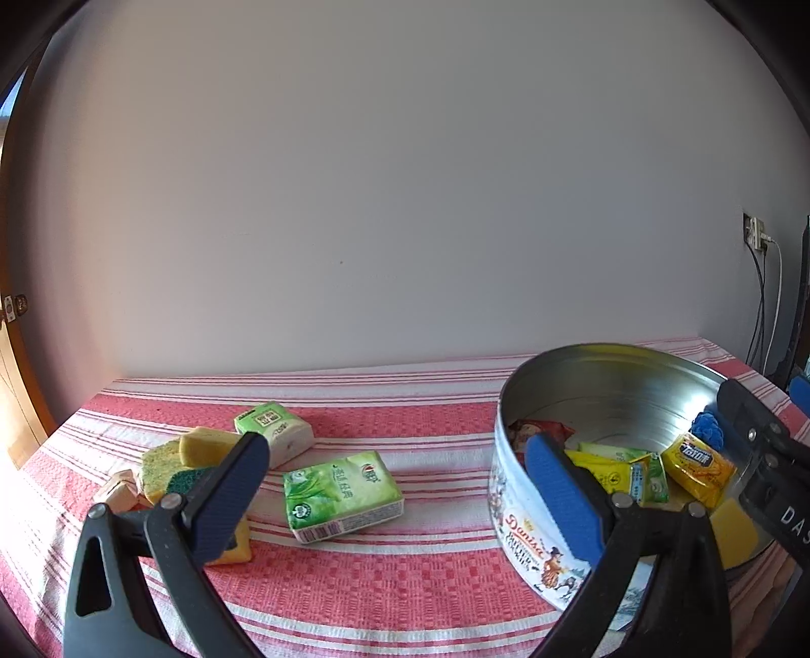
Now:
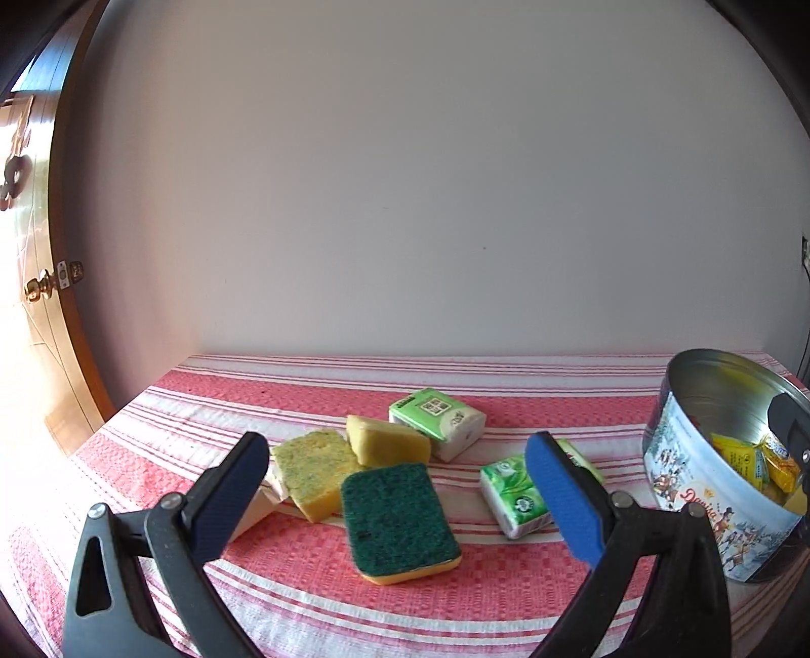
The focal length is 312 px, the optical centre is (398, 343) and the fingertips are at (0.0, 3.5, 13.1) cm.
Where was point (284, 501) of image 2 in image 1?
[140, 494]
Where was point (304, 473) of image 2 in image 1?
[156, 473]
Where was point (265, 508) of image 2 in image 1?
[129, 499]
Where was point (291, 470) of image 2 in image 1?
[148, 471]
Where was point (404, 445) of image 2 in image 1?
[216, 450]
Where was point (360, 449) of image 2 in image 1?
[181, 452]
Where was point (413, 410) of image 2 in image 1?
[249, 421]
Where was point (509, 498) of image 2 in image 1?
[289, 503]
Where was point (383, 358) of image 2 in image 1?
[260, 375]
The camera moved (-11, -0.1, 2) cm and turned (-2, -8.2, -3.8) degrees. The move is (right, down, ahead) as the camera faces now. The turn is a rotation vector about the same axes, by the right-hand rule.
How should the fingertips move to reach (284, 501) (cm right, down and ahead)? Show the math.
In image 1: (140, 494)
Lens distortion: too large to triangulate
Depth by eye ≈ 18.6 cm
Right of the camera ≈ -7.9 cm
Down from the camera ≈ 11.0 cm
From the fingertips = (right, down, depth) - fingertips = (-7.9, 11.0, 18.6) - (0.0, 3.5, 13.1) = (-7.9, 7.5, 5.5) cm
Is that point where the fingertips would close? no
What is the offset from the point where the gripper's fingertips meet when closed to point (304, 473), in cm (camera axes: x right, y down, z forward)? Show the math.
In image 1: (156, 473)
Lens distortion: too large to triangulate
Depth by eye ≈ 18.3 cm
Right of the camera ≈ -6.1 cm
Down from the camera ≈ 8.4 cm
From the fingertips = (right, down, depth) - fingertips = (-6.1, 8.4, 18.3) - (0.0, 3.5, 13.1) = (-6.1, 4.9, 5.2) cm
Is that point where the fingertips would close? no
